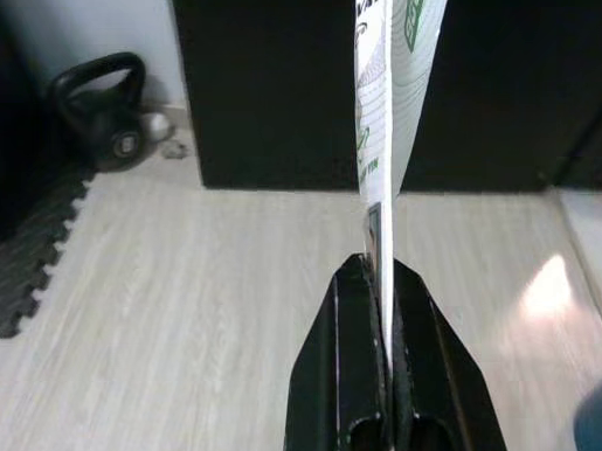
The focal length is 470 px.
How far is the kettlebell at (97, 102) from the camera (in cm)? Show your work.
True span: about 21.9 cm
Opposite edges: (97, 59), (97, 168)
Apparent span = 168 - 59 = 109 px
Distance from the camera = focal length * true span / apparent span = 470 * 21.9 / 109 = 94.4 cm
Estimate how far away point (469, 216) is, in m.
1.084
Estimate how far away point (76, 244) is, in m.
0.883
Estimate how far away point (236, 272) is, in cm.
88.3
